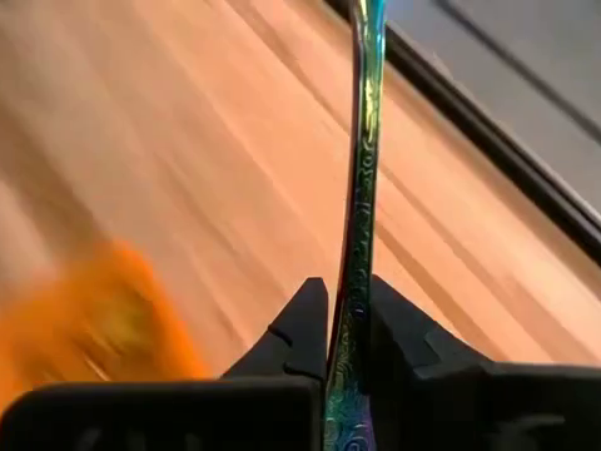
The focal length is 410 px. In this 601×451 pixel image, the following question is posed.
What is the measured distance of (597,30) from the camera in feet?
6.131

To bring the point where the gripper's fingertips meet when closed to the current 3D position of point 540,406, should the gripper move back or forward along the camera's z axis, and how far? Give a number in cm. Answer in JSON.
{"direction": "back", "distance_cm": 7.4}

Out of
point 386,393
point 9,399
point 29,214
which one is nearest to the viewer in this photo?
point 386,393

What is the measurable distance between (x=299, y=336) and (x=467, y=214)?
0.316 metres

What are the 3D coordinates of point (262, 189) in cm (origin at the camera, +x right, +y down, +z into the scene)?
(-3.2, -3.0, 34.3)

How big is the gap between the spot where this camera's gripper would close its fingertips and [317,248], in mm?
215

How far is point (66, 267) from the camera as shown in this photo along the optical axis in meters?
0.299

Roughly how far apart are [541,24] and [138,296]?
2219 mm

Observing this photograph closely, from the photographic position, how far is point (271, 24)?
0.435 metres

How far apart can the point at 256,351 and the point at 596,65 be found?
88.77 inches

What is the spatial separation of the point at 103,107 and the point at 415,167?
0.288m

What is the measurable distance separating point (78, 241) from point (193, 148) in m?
0.119

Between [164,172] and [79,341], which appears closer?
[79,341]

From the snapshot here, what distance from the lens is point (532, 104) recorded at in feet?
5.335

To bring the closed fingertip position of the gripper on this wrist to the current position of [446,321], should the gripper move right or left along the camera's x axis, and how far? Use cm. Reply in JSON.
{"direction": "right", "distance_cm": 10.0}

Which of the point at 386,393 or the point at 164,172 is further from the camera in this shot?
the point at 164,172

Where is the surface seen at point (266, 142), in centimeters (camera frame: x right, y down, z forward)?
(-3.1, -7.5, 36.6)

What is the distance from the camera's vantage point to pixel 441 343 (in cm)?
6.9

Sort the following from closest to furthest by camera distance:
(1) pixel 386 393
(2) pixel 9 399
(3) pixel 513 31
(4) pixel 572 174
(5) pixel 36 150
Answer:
(1) pixel 386 393, (2) pixel 9 399, (5) pixel 36 150, (4) pixel 572 174, (3) pixel 513 31

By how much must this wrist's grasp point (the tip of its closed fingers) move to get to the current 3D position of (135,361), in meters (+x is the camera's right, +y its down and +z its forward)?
(-0.122, 0.073, 0.164)

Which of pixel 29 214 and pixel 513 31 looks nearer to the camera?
pixel 29 214

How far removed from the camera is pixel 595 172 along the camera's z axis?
1.497 meters

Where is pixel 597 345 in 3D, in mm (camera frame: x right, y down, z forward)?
(228, 92, 308)

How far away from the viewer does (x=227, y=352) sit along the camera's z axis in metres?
0.283

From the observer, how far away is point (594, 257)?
1.114 feet

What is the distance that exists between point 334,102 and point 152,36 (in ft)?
0.651

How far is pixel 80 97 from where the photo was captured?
1.214ft
